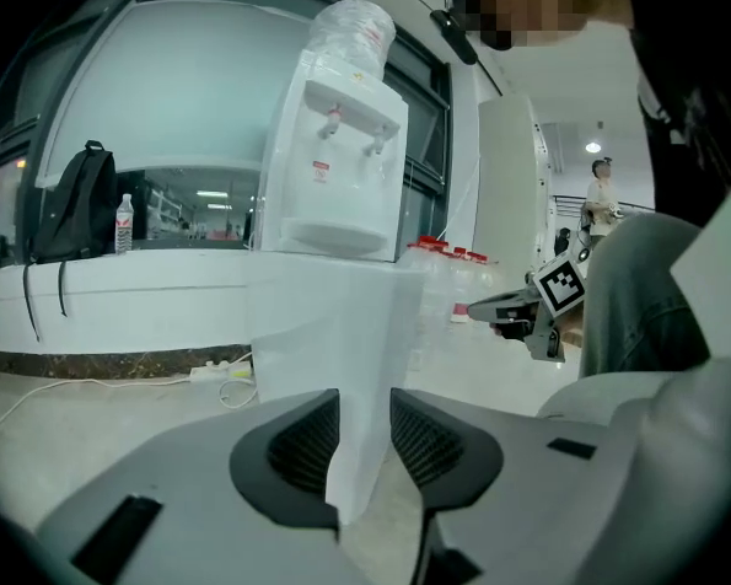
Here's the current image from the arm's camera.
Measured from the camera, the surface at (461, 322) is 838 millimetres away.
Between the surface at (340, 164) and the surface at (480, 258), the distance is 1025 millimetres.
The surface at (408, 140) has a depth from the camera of 1206 millimetres.
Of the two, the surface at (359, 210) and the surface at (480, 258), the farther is the surface at (480, 258).
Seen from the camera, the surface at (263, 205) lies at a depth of 261 millimetres.
